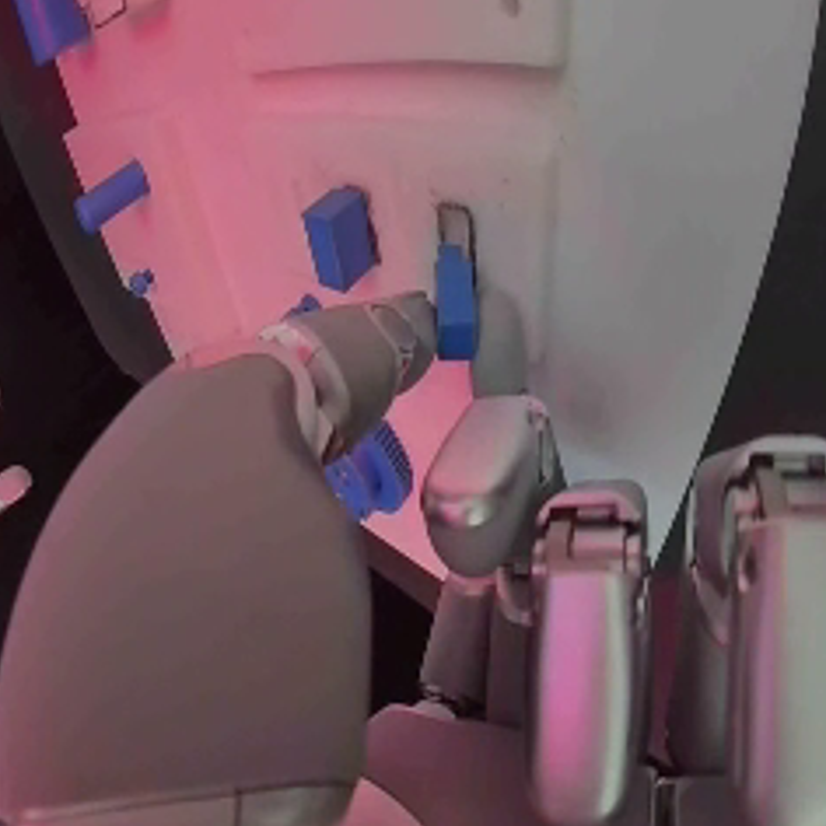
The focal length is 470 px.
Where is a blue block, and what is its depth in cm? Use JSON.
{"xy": [341, 225], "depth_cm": 12.8}
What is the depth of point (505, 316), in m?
0.124
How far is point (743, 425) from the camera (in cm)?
11.0
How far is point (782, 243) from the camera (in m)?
0.083
